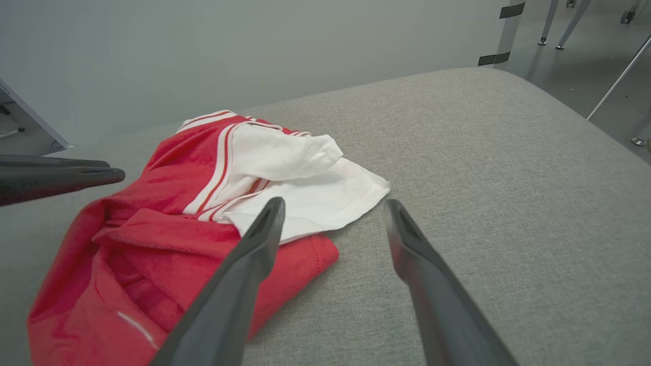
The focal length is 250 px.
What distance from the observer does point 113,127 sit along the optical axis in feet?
2.247

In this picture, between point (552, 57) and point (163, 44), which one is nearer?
point (163, 44)

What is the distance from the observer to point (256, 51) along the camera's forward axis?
1.766 feet

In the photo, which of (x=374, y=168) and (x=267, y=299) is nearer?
(x=267, y=299)

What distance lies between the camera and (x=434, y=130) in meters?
0.279

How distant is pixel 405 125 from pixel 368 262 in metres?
0.177

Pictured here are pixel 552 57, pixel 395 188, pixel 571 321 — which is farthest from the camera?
pixel 552 57

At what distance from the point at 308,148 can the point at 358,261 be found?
10.1 centimetres

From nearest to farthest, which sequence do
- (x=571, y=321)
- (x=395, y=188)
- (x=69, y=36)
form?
(x=571, y=321) < (x=395, y=188) < (x=69, y=36)

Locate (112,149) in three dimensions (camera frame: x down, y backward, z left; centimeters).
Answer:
(-5.1, -37.7, 33.0)

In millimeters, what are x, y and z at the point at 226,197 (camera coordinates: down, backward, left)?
(14, -218, 86)

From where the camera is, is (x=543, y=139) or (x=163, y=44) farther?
(x=163, y=44)

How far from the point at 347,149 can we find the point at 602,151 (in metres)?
0.249

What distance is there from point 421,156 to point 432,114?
3.29 inches

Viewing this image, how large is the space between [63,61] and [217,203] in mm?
688

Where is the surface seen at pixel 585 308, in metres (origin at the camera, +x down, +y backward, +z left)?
(0.078, -0.146, -0.162)

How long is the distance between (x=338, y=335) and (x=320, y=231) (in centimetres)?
6.9

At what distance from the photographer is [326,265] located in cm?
17.4

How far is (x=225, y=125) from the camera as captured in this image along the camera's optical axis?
0.260 meters

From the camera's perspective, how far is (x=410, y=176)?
0.234 meters

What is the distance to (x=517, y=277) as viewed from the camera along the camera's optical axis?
16.3 centimetres

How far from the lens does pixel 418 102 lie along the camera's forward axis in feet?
1.071

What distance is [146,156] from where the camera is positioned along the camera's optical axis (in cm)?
33.6
